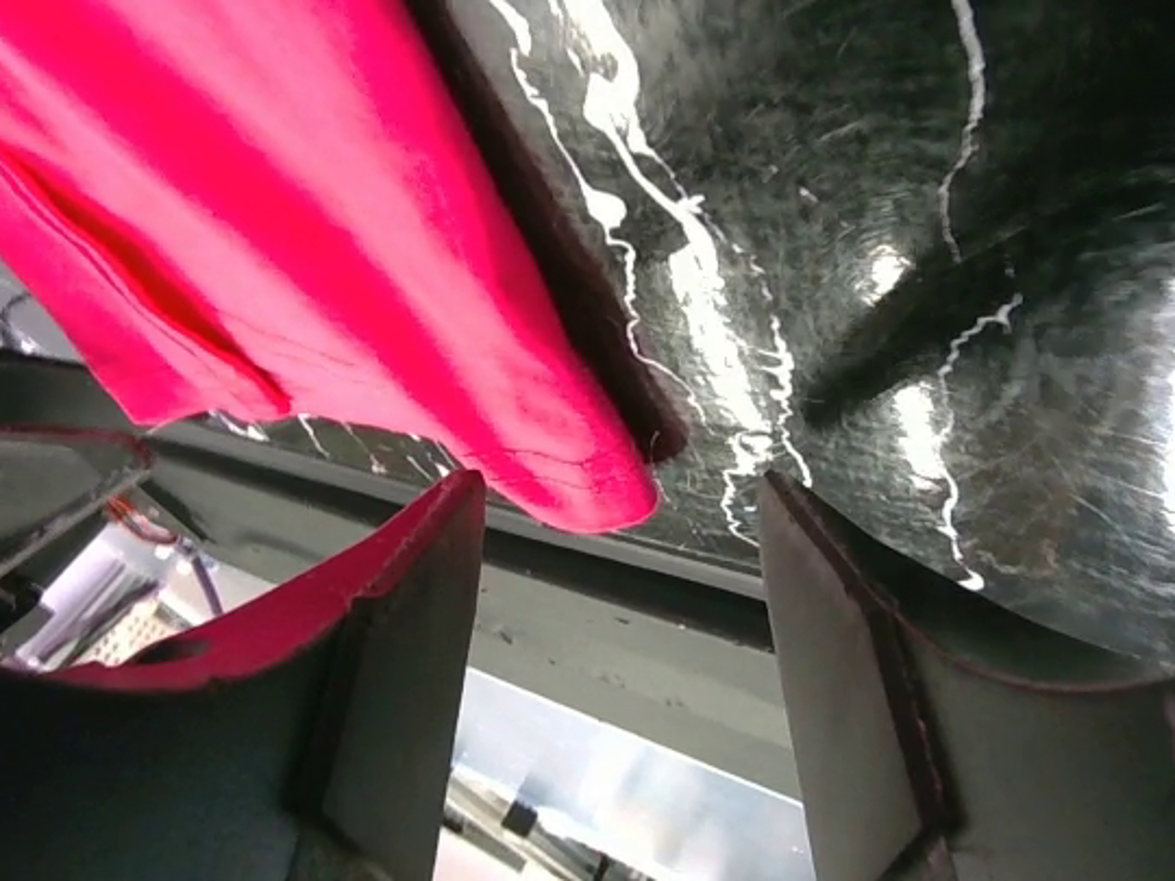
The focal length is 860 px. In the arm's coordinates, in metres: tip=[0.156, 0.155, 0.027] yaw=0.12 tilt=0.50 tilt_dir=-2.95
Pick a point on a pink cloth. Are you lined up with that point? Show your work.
Pink cloth: at (192, 120)
Spot straight below the gripper: (670, 403)
Error right in the image ≈ -0.087 m
Error up in the image ≈ 0.042 m
Image right, in the arm's axes = (cos(yaw), sin(yaw)) = (cos(0.12), sin(0.12)) = (0.993, 0.120)
Image up, in the arm's axes = (-sin(yaw), cos(yaw)) = (-0.120, 0.993)
Move = error right × image right + error up × image up = -0.087 × (0.993, 0.120) + 0.042 × (-0.120, 0.993) = (-0.091, 0.031) m
New position = tip + move = (0.156, 0.155) + (-0.091, 0.031) = (0.065, 0.186) m
Distance to move = √((-0.091)² + 0.031²) = 0.096 m
Lined up (within 0.02 m)? 0.096 ≥ 0.02, so no
